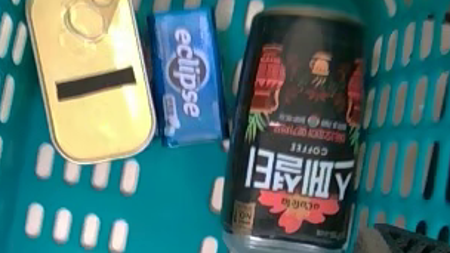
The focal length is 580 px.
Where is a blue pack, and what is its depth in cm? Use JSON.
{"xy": [190, 76], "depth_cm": 32.8}
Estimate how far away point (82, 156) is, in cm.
30.9
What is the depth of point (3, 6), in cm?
30.2
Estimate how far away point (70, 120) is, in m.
0.31
